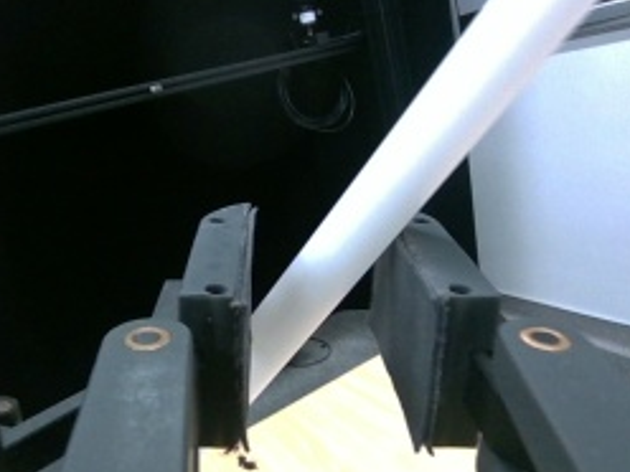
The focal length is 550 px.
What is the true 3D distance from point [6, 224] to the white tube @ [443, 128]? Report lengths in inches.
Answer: 51.2 inches
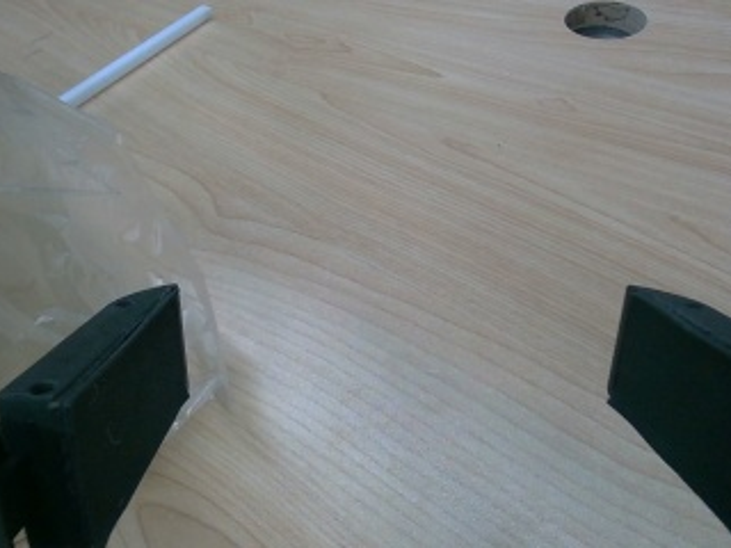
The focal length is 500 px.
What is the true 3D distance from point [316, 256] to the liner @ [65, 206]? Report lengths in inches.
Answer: 4.4 inches
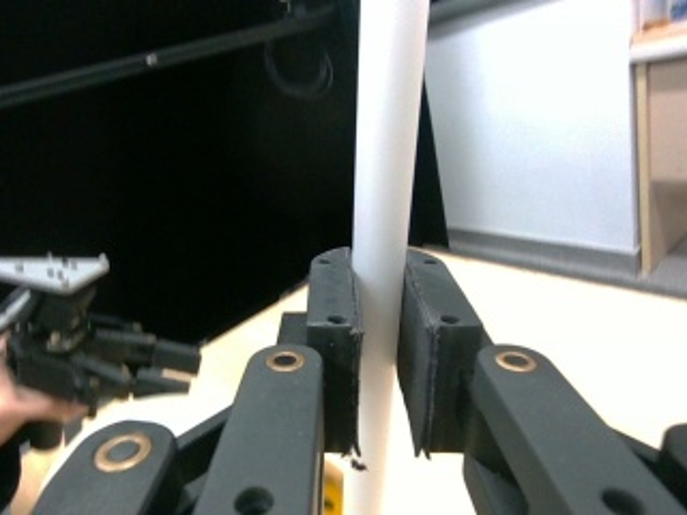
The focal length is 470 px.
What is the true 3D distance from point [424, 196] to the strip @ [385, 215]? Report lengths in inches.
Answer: 69.8 inches
